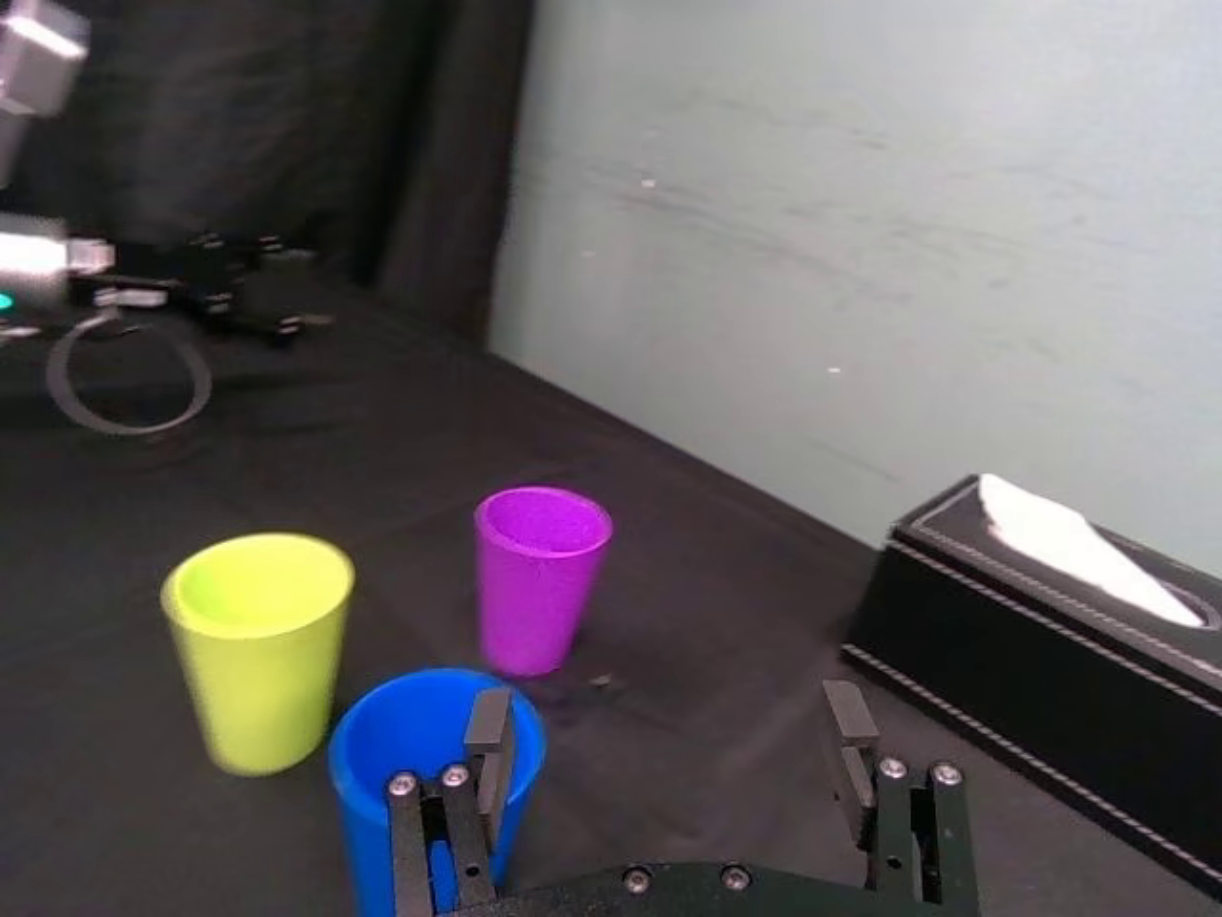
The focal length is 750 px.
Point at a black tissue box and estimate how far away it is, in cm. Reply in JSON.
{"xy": [1093, 692], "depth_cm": 34.9}
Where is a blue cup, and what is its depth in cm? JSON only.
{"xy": [409, 725], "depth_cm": 26.5}
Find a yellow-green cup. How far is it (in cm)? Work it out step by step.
Pixel: (256, 602)
Endpoints: (242, 537), (309, 753)
Size in the image = sqrt((309 - 242)^2 + (753 - 537)^2) = 226 px
True size: about 9.4 cm
Depth = focal length * true size / size in the image = 750 * 9.4 / 226 = 31.2 cm
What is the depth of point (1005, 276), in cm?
70.1
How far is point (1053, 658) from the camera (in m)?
0.358
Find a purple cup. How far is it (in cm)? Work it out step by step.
Pixel: (524, 602)
Endpoints: (544, 488), (544, 673)
Size in the image = 673 - 488 = 185 px
True size: about 9.5 cm
Depth = focal length * true size / size in the image = 750 * 9.5 / 185 = 38.5 cm
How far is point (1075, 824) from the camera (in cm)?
36.0
